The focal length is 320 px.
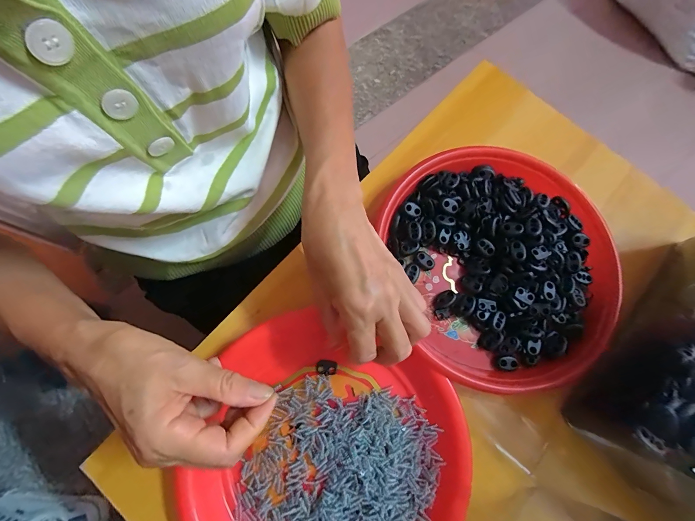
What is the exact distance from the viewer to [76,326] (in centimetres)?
20.7

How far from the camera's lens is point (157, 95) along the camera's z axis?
19.0 centimetres

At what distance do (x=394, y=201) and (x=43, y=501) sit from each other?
84.1 centimetres

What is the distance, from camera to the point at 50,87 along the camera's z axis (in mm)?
151

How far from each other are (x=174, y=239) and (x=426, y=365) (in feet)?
0.895

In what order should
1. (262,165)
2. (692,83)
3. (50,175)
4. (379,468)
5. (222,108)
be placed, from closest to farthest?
1. (50,175)
2. (222,108)
3. (379,468)
4. (262,165)
5. (692,83)

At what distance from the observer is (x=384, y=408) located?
0.280m

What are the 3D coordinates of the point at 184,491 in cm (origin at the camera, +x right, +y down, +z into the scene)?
(-12.7, 18.1, 24.9)

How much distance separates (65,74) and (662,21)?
1694 mm

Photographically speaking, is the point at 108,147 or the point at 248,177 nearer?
the point at 108,147

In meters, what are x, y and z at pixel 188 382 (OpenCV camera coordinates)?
(-0.101, 0.078, 0.202)

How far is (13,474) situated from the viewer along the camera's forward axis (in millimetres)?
611

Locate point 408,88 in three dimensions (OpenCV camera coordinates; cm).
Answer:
(19.2, -53.8, 99.2)

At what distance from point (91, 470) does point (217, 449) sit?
0.165 m

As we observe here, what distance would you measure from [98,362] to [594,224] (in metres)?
0.434

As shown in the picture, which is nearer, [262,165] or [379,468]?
[379,468]

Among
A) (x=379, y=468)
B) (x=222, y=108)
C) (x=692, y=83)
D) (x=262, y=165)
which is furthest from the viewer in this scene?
(x=692, y=83)

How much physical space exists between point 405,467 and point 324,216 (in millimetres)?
222

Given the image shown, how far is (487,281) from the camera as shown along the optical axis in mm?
311

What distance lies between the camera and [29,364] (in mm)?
641

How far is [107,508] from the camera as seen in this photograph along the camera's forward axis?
648mm

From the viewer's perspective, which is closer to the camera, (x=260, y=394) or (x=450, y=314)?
(x=260, y=394)

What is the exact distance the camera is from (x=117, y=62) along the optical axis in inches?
6.54
